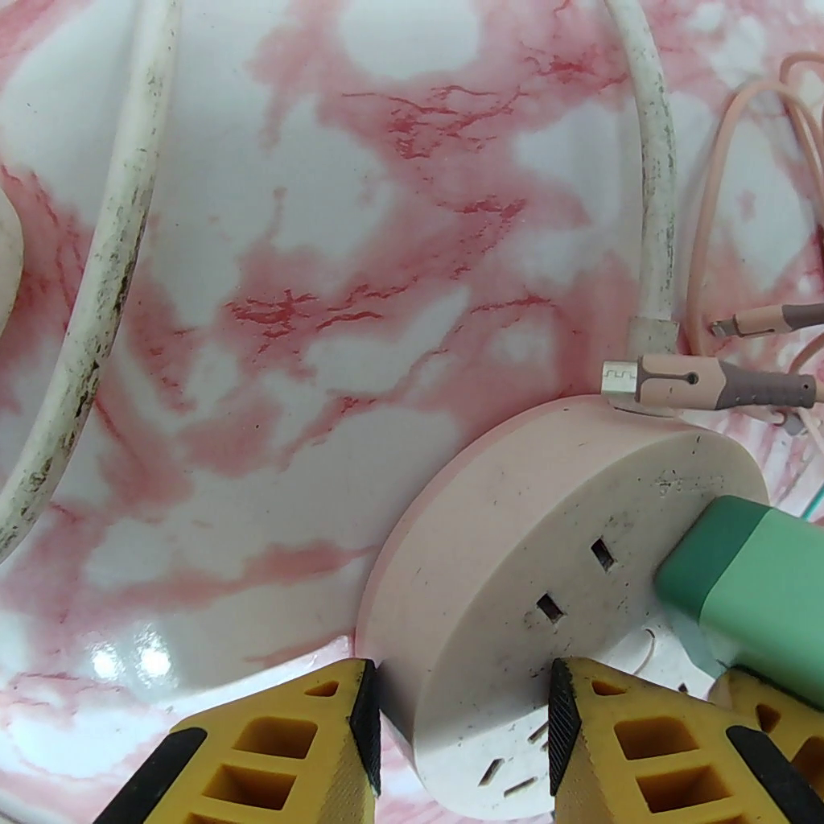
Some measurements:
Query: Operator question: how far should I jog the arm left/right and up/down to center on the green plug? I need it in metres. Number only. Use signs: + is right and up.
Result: (+0.057, +0.023)
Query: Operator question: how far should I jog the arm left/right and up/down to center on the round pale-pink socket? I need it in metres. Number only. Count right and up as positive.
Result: (+0.015, +0.029)
